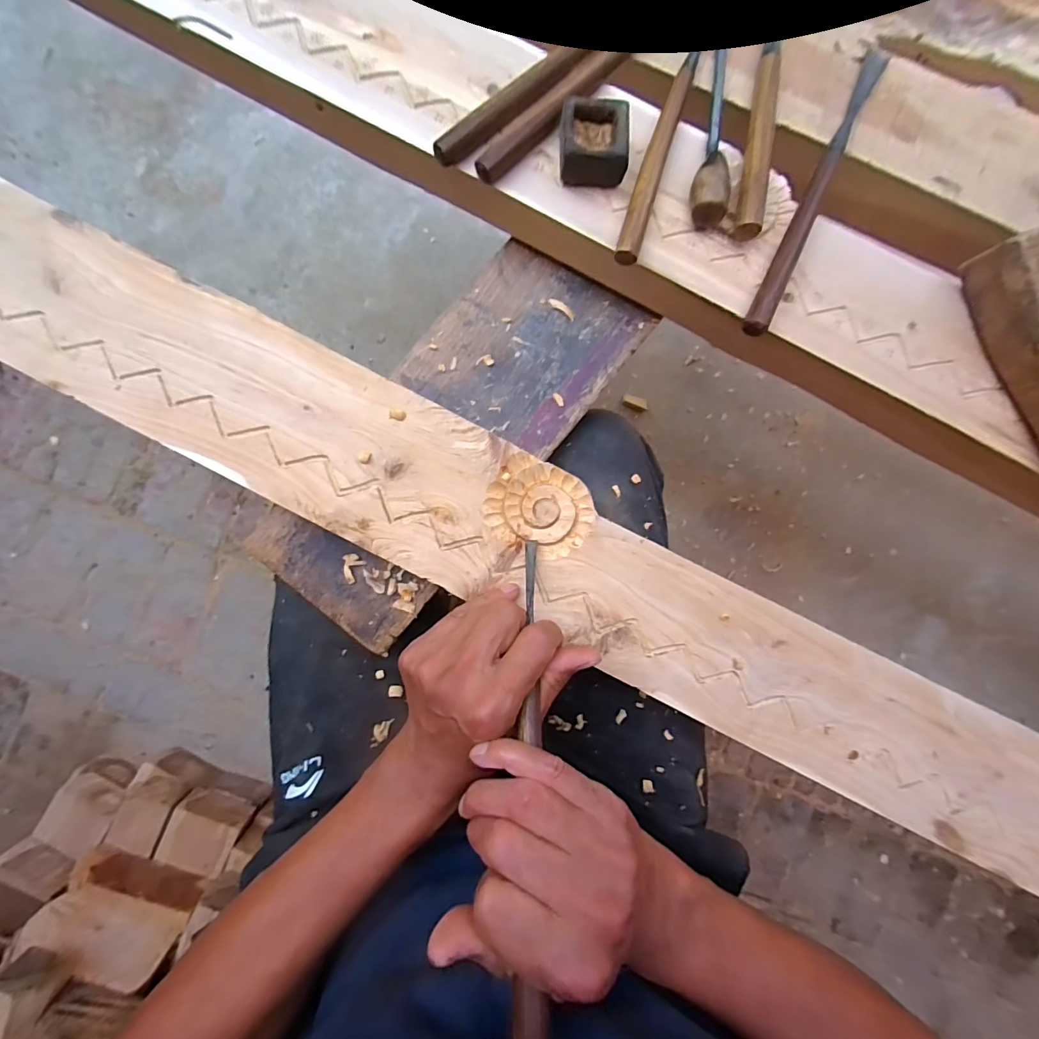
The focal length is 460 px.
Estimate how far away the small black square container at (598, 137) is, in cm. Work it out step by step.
Opposite edges: (594, 98), (594, 188)
Physical size ≈ 6.8 cm
Apparent size = 188 − 98 = 90 px
Distance = focal length × physical size / apparent size = 460 × 6.8 / 90 = 34.8 cm
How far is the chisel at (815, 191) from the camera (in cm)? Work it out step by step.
Opposite edges: (880, 50), (750, 335)
Physical size ≈ 24.3 cm
Apparent size = √((880 − 750)² + (335 − 50)²) = 313 px
Distance = focal length × physical size / apparent size = 460 × 24.3 / 313 = 35.7 cm
